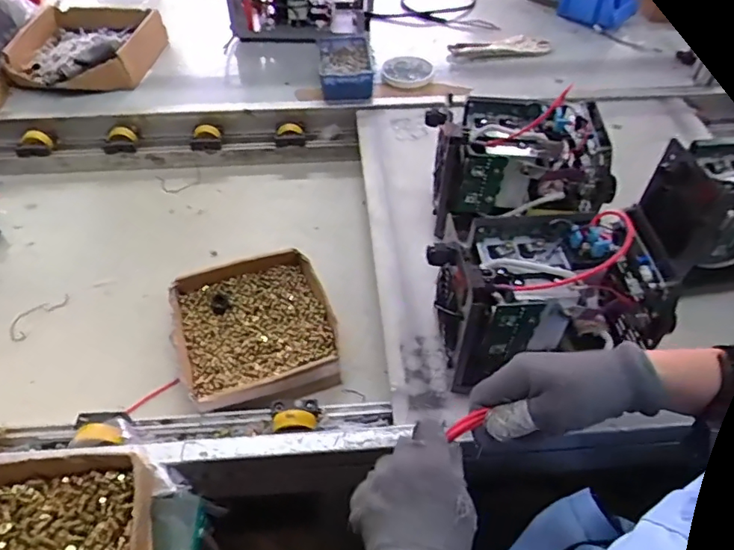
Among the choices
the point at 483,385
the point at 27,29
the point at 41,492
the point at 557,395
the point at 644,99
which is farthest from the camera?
the point at 27,29

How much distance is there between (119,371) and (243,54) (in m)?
0.735

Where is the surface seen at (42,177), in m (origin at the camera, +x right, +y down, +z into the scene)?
(-0.580, -0.175, 0.950)

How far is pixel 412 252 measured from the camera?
2.415 feet

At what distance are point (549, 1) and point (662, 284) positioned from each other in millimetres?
846

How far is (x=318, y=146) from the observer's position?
37.58 inches

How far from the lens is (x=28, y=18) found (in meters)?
1.058

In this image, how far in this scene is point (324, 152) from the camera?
95.4 centimetres

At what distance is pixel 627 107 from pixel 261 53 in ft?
2.395

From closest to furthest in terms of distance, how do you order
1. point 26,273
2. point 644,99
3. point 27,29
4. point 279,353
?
point 279,353, point 26,273, point 644,99, point 27,29

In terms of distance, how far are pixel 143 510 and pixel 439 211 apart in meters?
0.477

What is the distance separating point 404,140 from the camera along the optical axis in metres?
0.898

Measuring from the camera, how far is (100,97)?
980 millimetres

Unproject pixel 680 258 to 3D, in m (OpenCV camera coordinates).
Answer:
(0.363, -0.019, 0.615)

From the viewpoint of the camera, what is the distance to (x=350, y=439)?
543mm

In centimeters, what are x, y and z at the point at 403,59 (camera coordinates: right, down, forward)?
(7.2, -41.8, 103.0)

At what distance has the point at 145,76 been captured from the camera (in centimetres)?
101.0

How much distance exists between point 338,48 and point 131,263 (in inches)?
21.78

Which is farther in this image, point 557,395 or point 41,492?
point 41,492

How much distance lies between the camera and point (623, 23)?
1034mm

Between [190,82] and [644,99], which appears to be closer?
[644,99]

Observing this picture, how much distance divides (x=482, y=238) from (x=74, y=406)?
55.7 cm

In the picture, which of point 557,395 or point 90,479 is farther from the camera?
point 90,479
